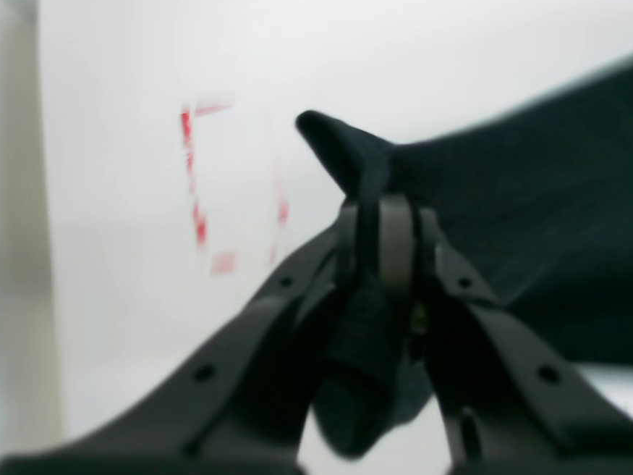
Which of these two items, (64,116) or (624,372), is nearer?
(624,372)

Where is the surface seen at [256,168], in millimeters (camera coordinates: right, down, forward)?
(-49, -59, 349)

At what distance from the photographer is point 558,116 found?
0.749 ft

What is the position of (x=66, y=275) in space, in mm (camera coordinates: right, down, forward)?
(-225, 35, 400)

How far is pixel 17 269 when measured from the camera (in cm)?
50.7

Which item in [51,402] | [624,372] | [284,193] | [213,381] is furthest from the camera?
[51,402]

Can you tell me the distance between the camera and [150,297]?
1.201 feet

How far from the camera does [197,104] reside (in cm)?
38.0

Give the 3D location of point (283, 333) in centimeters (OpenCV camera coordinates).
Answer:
(-0.6, 1.8, 7.7)

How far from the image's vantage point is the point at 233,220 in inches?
13.76

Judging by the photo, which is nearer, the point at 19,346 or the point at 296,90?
the point at 296,90

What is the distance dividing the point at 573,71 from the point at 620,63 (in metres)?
0.032

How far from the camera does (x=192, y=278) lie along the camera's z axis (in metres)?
0.355

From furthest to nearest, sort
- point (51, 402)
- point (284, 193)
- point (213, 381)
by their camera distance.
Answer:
point (51, 402), point (284, 193), point (213, 381)

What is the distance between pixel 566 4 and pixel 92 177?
437 millimetres

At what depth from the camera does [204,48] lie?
0.388 metres

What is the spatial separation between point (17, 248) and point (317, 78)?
0.409 meters

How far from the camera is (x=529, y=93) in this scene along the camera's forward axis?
27.8cm

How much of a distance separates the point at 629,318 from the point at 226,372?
0.248 m

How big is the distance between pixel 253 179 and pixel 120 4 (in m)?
0.250

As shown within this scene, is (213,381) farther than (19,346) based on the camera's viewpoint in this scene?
No

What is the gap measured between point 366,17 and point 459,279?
0.320 m

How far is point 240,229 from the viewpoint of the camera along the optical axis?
1.136 feet
